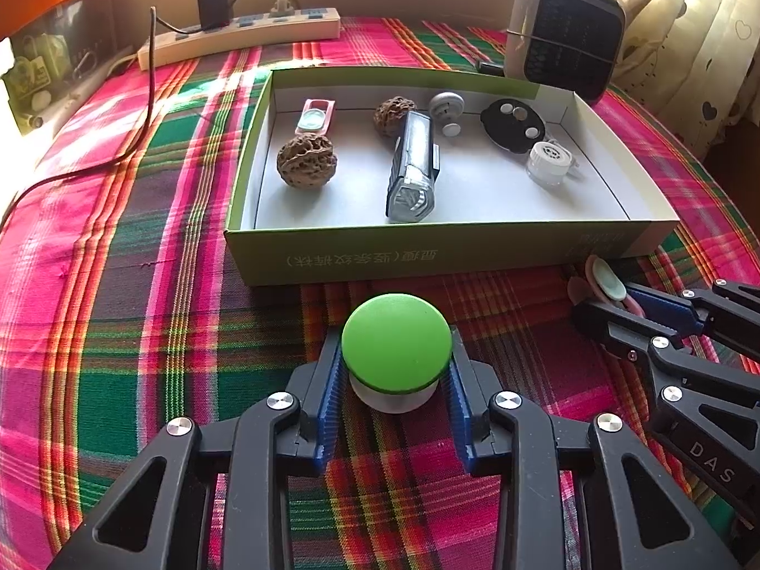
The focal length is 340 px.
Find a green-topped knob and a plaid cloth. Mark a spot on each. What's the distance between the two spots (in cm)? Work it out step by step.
Green-topped knob: pixel (396, 338), depth ≈ 10.0 cm
Plaid cloth: pixel (116, 318), depth ≈ 11.9 cm
Difference across the image ≈ 13.0 cm
Depth difference = 11.9 − 10.0 = 1.9 cm
Straight-line distance = √(difference across the image² + depth difference²) = √(13.0² + 1.9²) = 13.1 cm
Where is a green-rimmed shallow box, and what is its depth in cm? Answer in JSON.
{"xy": [611, 210], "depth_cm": 20.0}
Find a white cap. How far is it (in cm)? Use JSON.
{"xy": [550, 160], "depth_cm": 19.2}
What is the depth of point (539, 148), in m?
0.198
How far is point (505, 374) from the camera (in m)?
0.128
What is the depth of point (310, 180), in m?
0.162
